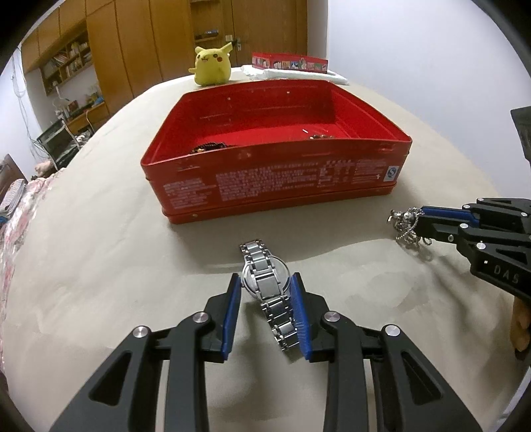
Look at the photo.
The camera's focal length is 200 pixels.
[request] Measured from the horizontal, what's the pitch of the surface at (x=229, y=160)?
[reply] 88 degrees.
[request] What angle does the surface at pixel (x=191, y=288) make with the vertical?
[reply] 90 degrees.
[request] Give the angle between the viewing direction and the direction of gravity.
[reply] 41 degrees.
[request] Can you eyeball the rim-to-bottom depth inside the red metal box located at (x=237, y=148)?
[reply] 63 mm.
